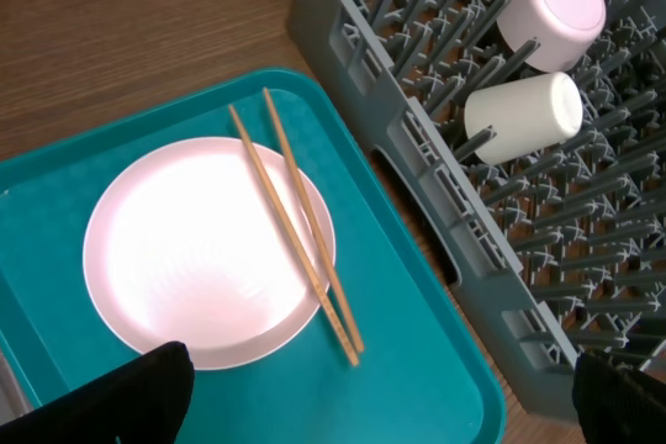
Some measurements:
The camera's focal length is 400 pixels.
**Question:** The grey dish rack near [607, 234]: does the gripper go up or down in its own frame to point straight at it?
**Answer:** Down.

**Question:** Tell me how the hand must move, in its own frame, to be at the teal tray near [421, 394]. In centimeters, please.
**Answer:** Right: 3.4 centimeters; down: 22.7 centimeters; forward: 18.7 centimeters.

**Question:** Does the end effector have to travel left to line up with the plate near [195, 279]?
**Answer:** Yes.

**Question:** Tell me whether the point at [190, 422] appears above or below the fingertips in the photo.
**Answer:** Below.

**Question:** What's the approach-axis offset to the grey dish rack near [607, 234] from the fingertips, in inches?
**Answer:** Approx. 12.3 inches.

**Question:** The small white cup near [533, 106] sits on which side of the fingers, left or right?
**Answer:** Right.

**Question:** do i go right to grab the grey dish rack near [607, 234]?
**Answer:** Yes.

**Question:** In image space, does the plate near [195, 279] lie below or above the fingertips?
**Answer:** Above.

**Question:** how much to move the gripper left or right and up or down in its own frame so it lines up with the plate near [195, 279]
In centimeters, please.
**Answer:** Left: 15.1 centimeters; down: 10.9 centimeters.

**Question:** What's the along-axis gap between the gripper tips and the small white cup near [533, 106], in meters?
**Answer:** Approx. 0.274 meters.

